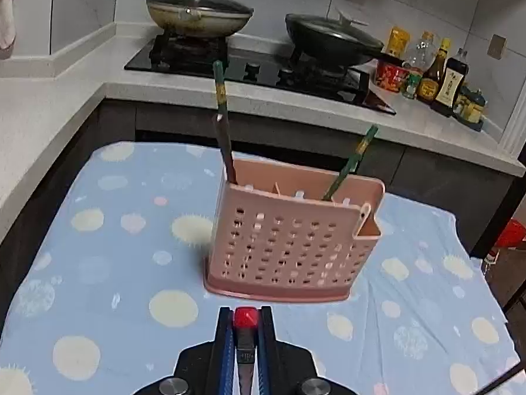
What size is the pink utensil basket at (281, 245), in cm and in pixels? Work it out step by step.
True size ≈ 16.0 cm
Opposite edges: (285, 301), (307, 167)
Size in the image = √((307 - 285)² + (301 - 167)²) = 136 px
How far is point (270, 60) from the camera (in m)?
1.15
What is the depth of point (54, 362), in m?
0.30
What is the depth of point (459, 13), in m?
1.17
